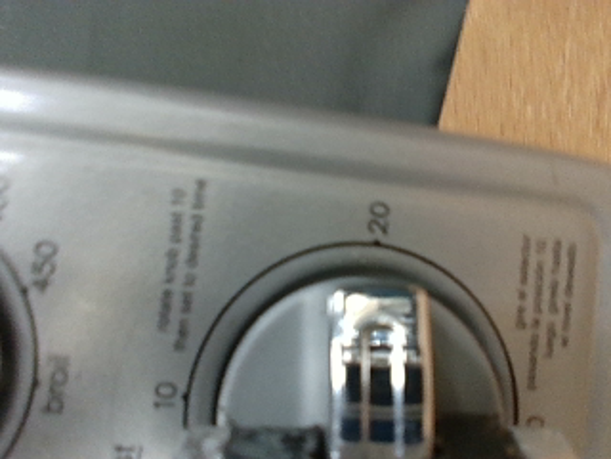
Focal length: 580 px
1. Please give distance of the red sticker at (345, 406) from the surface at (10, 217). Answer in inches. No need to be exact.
This photo doesn't show any red sticker.
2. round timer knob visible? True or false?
True.
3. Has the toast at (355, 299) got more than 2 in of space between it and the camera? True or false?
I'd need a view that shows the toast, and this one doesn't.
